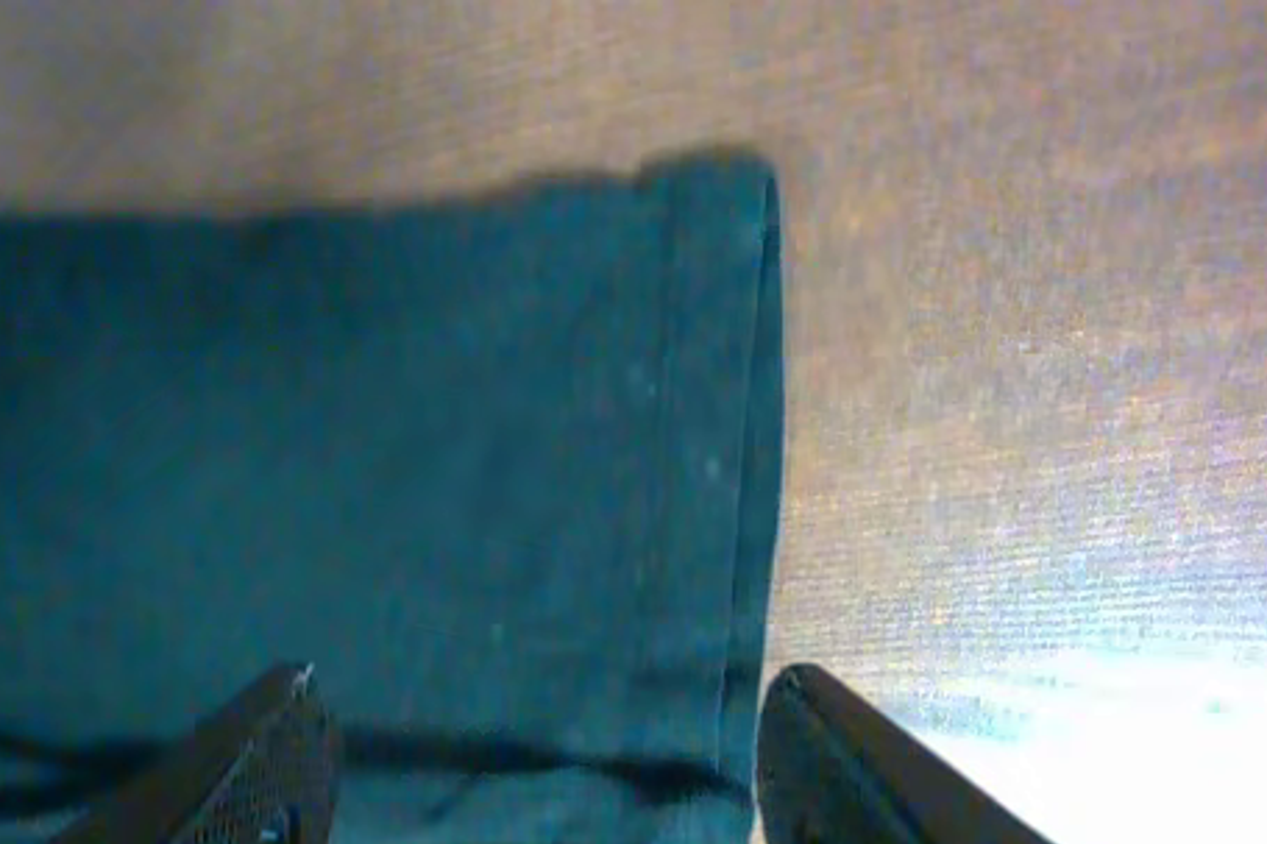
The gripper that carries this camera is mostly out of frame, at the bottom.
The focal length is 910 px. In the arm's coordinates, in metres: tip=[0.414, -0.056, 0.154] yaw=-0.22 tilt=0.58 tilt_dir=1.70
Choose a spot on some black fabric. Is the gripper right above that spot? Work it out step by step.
Black fabric: pixel (96, 460)
Spot straight below the gripper: (674, 685)
Offset right in the picture ≈ -0.185 m
Offset up in the picture ≈ 0.067 m
Picture right, in the arm's axes = (cos(yaw), sin(yaw)) = (cos(-0.22), sin(-0.22)) = (0.976, -0.218)
Picture up, in the arm's axes = (-sin(yaw), cos(yaw)) = (0.218, 0.976)
Move = offset right × picture right + offset up × picture up = -0.185 × (0.976, -0.218) + 0.067 × (0.218, 0.976) = (-0.166, 0.106) m
Goal = tip + move = (0.414, -0.056) + (-0.166, 0.106) = (0.248, 0.050) m
Distance to move = √((-0.166)² + 0.106²) = 0.197 m
Lined up (within 0.02 m)? 0.197 ≥ 0.02, so no
